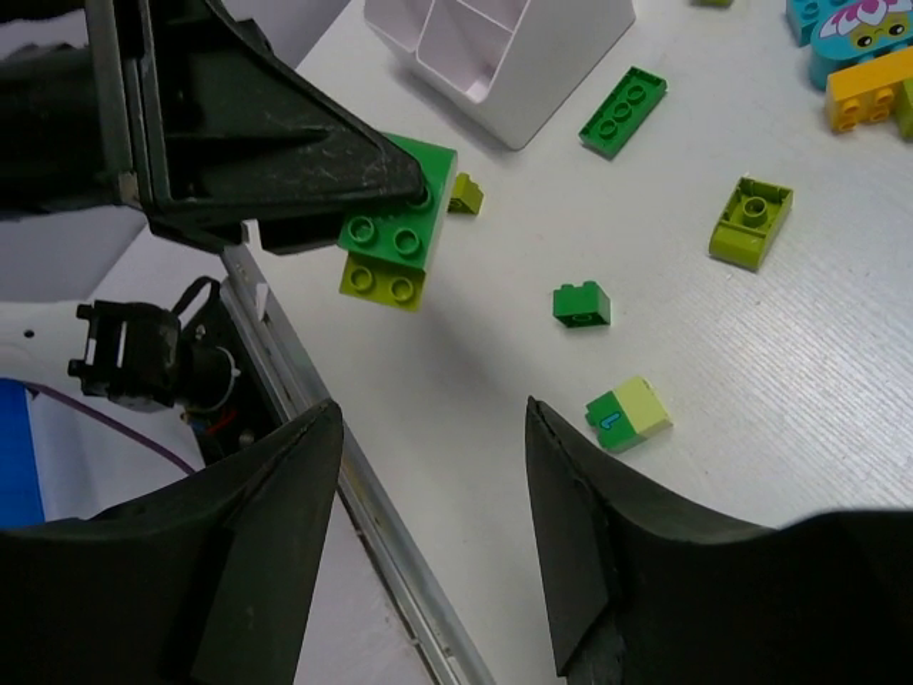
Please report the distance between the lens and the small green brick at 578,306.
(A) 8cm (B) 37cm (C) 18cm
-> B
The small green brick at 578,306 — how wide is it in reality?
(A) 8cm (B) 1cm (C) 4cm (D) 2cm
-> C
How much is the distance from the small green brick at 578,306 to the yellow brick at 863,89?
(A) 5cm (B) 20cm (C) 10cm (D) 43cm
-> B
